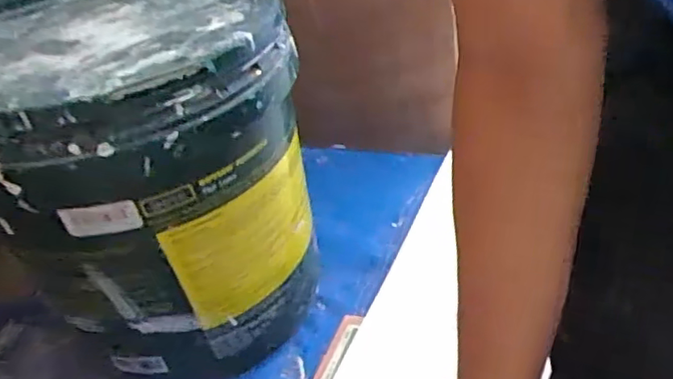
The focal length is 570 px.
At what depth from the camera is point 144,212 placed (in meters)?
0.459

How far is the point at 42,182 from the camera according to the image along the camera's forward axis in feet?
1.347

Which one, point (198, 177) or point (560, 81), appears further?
point (198, 177)

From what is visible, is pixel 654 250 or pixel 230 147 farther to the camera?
pixel 230 147

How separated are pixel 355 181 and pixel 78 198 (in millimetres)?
446

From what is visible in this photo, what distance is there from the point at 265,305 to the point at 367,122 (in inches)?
13.15

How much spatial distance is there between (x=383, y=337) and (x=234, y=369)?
0.155 meters

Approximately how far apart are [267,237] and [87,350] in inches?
7.67

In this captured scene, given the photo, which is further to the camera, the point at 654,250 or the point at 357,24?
the point at 357,24

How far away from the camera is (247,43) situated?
446 millimetres

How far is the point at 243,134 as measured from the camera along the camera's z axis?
47.3 centimetres

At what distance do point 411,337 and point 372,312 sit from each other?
0.166ft

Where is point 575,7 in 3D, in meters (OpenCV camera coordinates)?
(0.119, -0.091, 0.271)

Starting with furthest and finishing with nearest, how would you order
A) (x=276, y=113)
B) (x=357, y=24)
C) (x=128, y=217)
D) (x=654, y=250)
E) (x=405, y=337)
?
(x=357, y=24) > (x=405, y=337) > (x=276, y=113) > (x=128, y=217) > (x=654, y=250)

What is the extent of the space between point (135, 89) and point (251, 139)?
0.343 feet

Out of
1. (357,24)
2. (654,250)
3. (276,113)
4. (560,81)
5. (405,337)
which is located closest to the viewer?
(560,81)

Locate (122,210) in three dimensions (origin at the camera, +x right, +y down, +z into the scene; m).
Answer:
(-0.150, 0.016, 0.451)

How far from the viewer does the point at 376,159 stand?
85.1 centimetres

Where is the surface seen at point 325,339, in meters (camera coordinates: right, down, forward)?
(-0.008, 0.163, 0.631)

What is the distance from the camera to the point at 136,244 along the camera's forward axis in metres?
0.484

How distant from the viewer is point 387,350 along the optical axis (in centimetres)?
57.9

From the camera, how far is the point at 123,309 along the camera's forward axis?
50.9 centimetres

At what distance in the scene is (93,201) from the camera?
433 mm
